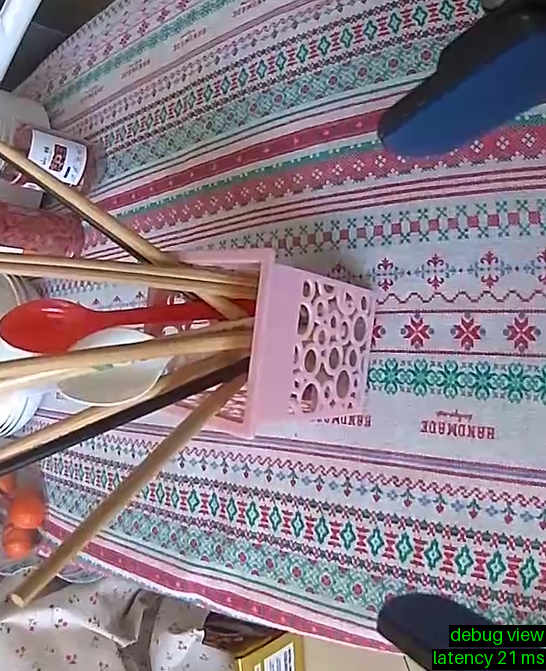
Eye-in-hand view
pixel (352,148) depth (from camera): 30.6 cm.
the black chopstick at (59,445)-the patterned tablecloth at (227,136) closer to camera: The black chopstick.
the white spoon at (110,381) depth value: 23.8 cm.
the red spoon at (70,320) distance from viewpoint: 23.9 cm.
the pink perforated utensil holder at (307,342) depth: 24.4 cm.
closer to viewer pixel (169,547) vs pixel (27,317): Pixel (27,317).
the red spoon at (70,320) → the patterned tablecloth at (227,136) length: 20.3 cm.
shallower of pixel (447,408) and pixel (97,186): Pixel (447,408).
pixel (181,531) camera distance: 36.9 cm.
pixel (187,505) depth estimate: 36.6 cm.
